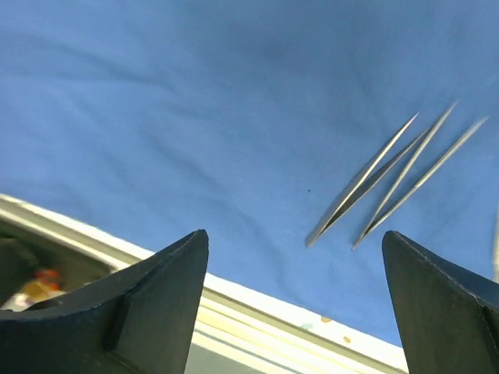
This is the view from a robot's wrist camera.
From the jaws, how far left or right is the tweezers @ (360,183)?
right by 4.3 cm
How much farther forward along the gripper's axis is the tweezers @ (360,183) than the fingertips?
about 7.5 cm
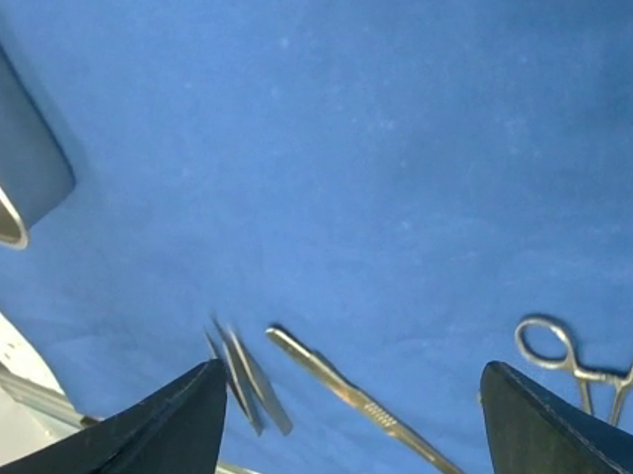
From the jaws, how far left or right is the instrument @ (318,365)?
left by 2.2 cm
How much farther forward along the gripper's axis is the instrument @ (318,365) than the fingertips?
about 10.4 cm
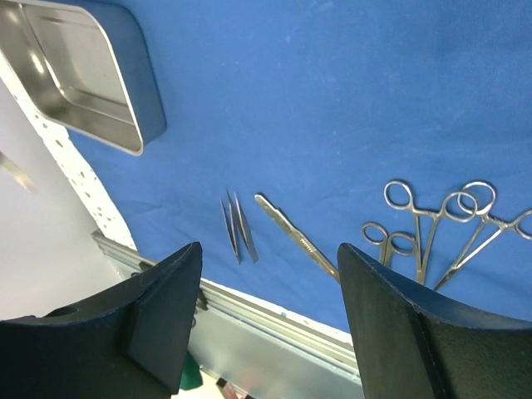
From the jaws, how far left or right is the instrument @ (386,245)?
right by 11.1 cm
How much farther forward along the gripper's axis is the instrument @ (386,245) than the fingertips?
about 8.9 cm
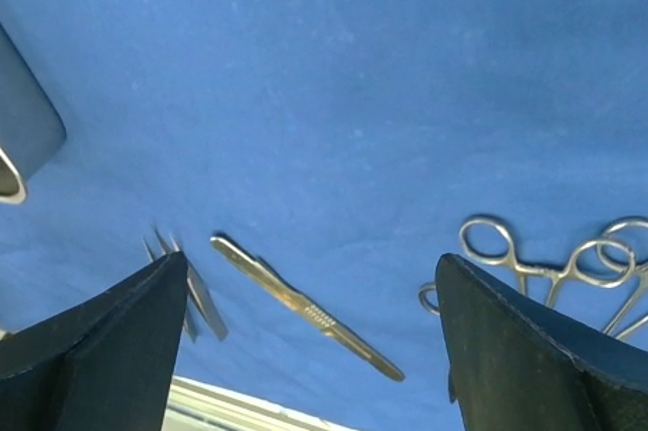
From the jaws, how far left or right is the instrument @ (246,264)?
left by 4.0 cm
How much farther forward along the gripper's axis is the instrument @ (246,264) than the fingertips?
about 9.5 cm
